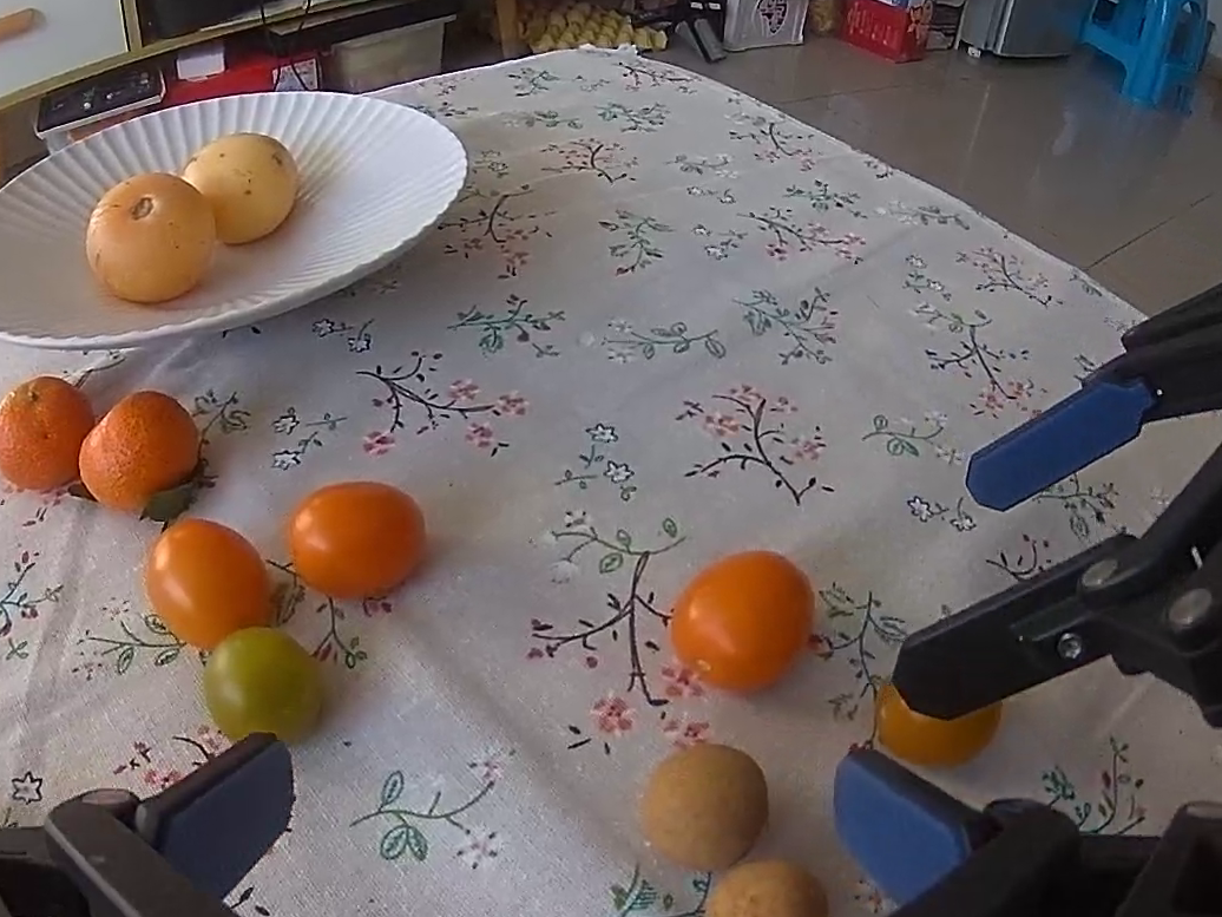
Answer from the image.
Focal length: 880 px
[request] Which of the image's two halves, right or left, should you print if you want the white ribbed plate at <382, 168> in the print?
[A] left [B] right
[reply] A
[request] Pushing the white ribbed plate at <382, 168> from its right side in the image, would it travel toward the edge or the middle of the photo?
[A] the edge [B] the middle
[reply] A
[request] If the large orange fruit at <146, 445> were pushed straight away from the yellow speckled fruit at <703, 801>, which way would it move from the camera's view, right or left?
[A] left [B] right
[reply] A
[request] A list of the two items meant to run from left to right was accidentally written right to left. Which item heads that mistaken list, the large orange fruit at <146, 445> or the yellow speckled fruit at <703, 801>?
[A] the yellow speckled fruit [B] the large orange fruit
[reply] A
